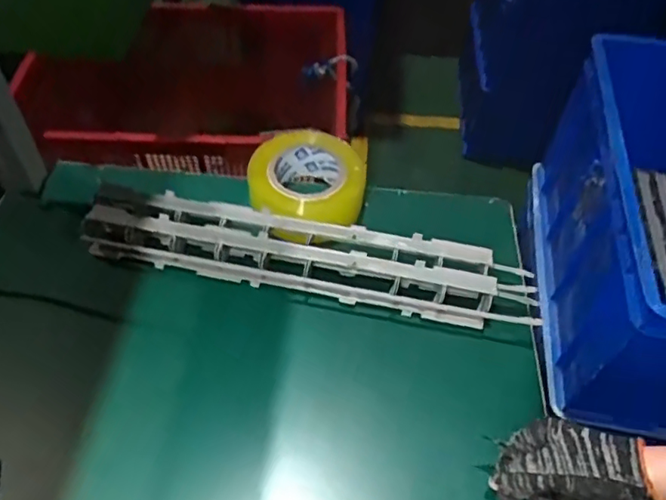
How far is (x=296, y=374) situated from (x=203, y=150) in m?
0.86

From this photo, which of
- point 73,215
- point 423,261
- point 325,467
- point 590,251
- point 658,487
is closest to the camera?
point 658,487

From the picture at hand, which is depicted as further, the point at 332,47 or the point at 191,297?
the point at 332,47

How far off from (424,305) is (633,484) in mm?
228

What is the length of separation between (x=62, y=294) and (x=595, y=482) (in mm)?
518

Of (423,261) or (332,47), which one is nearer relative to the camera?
(423,261)

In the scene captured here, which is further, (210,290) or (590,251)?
(590,251)

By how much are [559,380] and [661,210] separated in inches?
15.03

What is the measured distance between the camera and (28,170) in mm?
650

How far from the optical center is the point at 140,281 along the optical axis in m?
0.60

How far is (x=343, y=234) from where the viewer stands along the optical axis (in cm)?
59.6

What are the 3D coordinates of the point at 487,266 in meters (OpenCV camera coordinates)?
(0.155, 0.017, 0.571)

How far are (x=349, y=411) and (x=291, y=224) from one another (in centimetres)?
19.6

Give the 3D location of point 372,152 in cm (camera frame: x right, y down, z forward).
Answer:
(13.3, -32.8, 190.0)

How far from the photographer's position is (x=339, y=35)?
1.55 metres

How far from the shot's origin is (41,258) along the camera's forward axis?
1.945ft

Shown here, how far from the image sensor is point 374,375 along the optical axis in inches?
22.37

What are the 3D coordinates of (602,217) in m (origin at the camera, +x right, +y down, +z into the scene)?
(0.386, -0.046, 0.816)

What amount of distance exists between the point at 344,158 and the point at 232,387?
306 mm

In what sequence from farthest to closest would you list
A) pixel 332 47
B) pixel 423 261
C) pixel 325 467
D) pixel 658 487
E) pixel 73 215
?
pixel 332 47 → pixel 73 215 → pixel 423 261 → pixel 325 467 → pixel 658 487

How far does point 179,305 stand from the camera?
0.59 meters

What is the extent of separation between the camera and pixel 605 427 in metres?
0.82

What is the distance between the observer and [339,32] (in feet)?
5.05
